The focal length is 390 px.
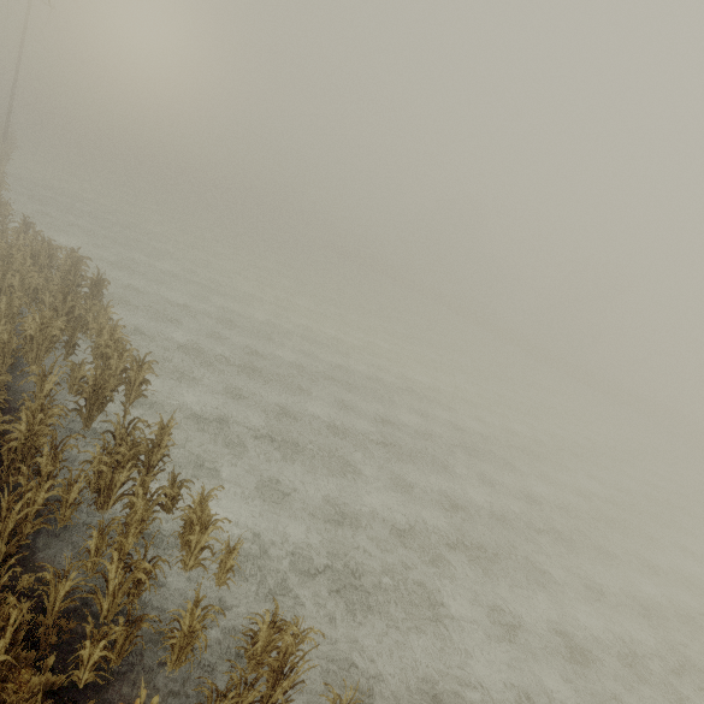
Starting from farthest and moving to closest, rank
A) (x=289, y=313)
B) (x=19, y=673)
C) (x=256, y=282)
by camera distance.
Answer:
(x=256, y=282) → (x=289, y=313) → (x=19, y=673)

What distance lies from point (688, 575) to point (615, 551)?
13.6 ft

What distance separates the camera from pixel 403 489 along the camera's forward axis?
44.8ft

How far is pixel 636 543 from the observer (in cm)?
1726

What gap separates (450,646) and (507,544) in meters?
5.40

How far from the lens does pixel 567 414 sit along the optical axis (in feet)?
113

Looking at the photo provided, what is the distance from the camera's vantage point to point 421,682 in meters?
7.78

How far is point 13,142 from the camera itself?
114ft

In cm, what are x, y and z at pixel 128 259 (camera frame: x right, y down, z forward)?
(-1367, -562, 2378)

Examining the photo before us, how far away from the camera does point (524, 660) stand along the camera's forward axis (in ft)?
30.4

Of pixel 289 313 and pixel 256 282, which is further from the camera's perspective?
pixel 256 282

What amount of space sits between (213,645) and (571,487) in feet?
62.7

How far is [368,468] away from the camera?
45.7ft

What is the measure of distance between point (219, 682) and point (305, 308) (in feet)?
84.8

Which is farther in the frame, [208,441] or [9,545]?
[208,441]

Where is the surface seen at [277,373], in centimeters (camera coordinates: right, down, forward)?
(-347, 103, 1790)

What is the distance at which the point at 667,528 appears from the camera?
2024cm

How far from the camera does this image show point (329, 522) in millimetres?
10789

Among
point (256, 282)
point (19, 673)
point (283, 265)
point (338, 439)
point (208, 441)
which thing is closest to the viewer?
point (19, 673)

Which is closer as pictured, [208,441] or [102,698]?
[102,698]
